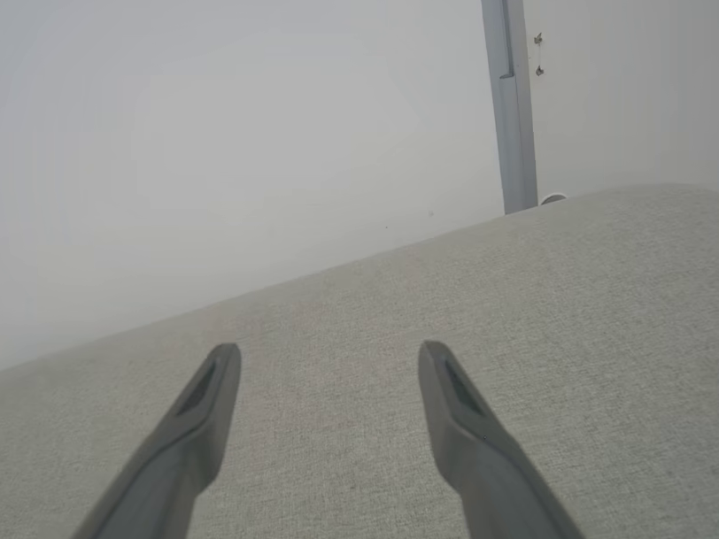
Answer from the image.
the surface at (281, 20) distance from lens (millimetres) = 491
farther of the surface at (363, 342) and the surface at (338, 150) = surface at (338, 150)
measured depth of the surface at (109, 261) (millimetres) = 599
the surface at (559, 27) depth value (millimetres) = 588
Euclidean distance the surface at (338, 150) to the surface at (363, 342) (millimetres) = 316
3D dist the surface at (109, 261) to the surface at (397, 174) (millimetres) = 426
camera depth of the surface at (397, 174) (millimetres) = 596
